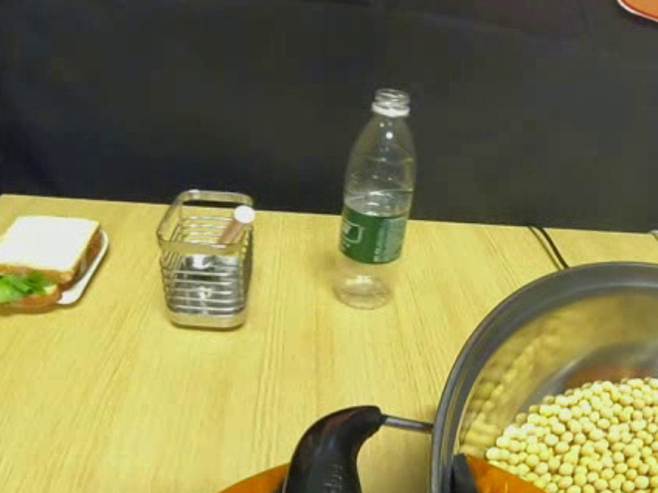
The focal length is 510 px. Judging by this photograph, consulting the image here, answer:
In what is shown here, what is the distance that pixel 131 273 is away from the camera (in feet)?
1.664

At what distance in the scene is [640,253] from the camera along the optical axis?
617 mm

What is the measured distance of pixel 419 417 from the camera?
0.369m

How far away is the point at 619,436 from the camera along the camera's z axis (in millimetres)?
207

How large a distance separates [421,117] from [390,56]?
4.29 inches

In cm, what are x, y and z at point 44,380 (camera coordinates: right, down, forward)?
(-24.3, 13.0, 35.7)

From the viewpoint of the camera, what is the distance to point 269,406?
0.371m

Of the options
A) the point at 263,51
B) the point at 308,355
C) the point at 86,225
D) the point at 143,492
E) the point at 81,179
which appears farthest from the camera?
the point at 81,179

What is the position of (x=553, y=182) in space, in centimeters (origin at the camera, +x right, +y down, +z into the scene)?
(35.3, -11.4, 72.1)

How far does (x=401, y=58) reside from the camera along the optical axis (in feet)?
2.038

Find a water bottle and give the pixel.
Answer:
[374, 203]

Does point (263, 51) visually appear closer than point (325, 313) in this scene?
No

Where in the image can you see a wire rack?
(207, 259)

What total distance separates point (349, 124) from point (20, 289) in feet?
1.610

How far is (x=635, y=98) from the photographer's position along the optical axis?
2.054 ft

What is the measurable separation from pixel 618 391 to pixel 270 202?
0.609 m

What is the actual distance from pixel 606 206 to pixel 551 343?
0.647 meters

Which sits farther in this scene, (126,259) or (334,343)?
(126,259)

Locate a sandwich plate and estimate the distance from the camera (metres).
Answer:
[41,259], 0.426 metres

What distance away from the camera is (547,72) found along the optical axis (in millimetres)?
617
